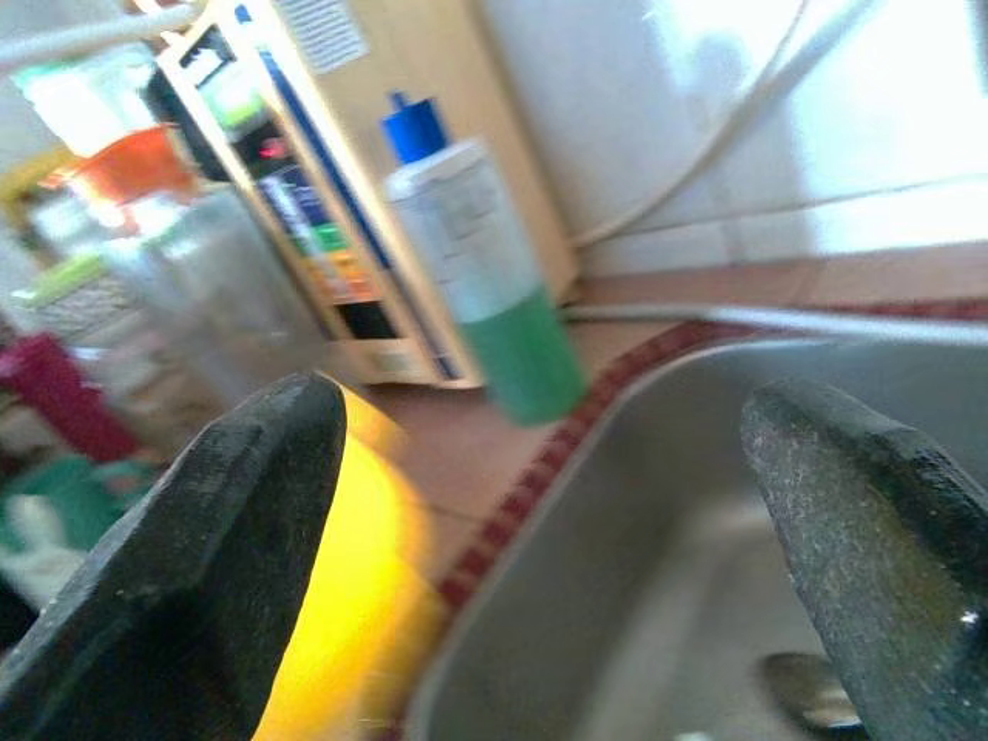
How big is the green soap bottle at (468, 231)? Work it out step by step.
Real span ≈ 20.2 cm
Edges: (398, 96), (563, 414)
Span in the image = √((563 − 398)² + (414 − 96)²) = 358 px
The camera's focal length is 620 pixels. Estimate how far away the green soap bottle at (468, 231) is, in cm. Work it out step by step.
Depth = focal length × real span / span in the image = 620 × 20.2 / 358 = 35.0 cm
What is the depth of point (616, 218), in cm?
47.3
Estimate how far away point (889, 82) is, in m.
0.327
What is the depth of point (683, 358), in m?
0.395
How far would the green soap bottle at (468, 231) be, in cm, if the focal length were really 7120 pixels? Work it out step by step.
Depth = focal length × real span / span in the image = 7120 × 20.2 / 358 = 401.7 cm
